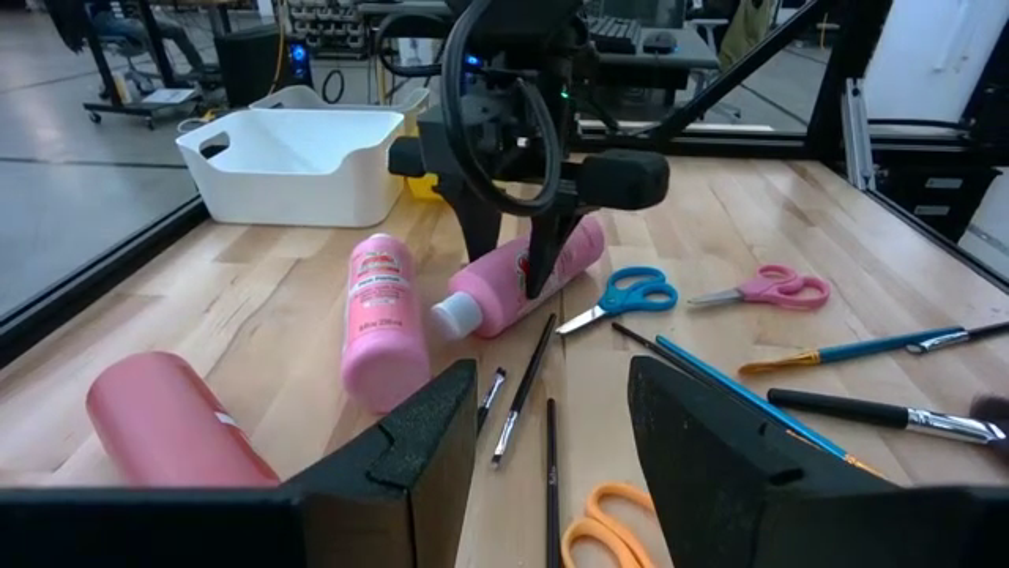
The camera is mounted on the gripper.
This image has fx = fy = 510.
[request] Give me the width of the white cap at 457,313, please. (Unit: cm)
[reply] Probably around 3 cm.
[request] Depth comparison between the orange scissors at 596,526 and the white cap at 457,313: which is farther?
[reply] I'd go with the white cap.
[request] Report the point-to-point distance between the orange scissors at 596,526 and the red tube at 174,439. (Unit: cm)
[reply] I'd say 19 cm.
